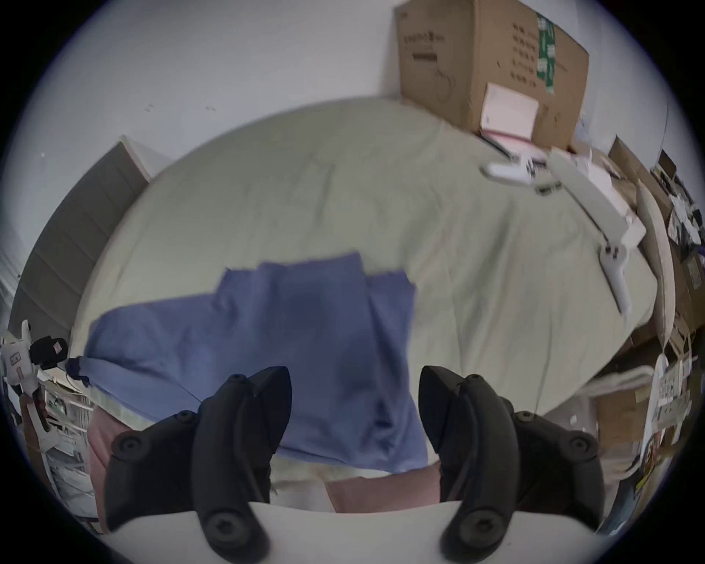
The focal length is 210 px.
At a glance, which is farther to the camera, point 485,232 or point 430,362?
point 485,232

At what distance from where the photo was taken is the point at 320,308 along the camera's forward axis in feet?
0.64

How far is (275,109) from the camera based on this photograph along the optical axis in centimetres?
72.1

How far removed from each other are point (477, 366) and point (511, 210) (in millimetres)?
247

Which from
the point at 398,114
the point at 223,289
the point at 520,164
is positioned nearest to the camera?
the point at 223,289

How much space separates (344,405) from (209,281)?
23.0cm

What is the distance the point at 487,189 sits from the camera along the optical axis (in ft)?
0.90

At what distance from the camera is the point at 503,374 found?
145mm

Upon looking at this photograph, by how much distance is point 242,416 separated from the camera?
0.183ft

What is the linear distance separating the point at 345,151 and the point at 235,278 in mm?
321

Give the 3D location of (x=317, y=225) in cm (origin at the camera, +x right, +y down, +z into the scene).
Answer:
(-4.5, -7.4, 26.2)

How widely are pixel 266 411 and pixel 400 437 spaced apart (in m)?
0.11

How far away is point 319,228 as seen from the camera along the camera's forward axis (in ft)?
0.85

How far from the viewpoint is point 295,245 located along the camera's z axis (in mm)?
249

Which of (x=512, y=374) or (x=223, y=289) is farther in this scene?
(x=223, y=289)

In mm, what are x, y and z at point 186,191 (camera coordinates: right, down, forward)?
(-465, -256, 428)

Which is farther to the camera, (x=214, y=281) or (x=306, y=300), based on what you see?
(x=214, y=281)

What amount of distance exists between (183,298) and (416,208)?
0.35 meters

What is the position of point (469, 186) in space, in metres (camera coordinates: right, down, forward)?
(0.189, -0.155, 0.281)

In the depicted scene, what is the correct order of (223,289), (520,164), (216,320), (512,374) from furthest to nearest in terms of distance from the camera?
(520,164) > (223,289) > (216,320) > (512,374)

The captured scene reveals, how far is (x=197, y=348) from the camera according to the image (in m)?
0.19

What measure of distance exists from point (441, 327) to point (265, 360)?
166 mm

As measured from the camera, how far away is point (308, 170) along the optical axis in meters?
0.34
